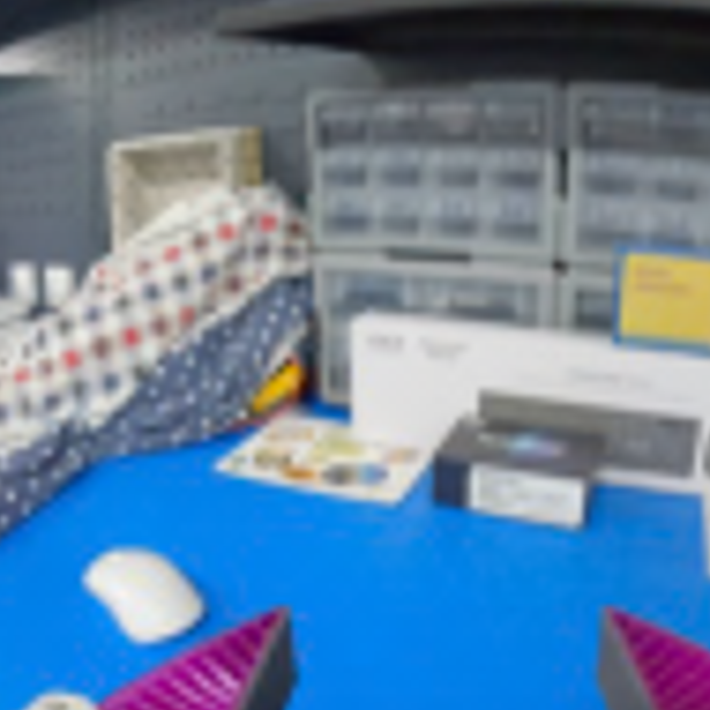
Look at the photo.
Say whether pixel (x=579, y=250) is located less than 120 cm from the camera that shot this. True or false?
true
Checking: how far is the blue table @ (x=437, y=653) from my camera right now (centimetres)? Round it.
roughly 41 cm
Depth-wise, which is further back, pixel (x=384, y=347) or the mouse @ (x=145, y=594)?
pixel (x=384, y=347)
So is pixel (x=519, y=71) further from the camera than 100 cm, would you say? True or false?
false
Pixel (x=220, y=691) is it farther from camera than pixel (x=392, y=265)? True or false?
false
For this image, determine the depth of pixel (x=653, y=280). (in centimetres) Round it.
roughly 53 cm
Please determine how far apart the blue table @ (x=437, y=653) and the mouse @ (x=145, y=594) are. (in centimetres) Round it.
roughly 21 cm
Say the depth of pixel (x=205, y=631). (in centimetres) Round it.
roughly 44 cm
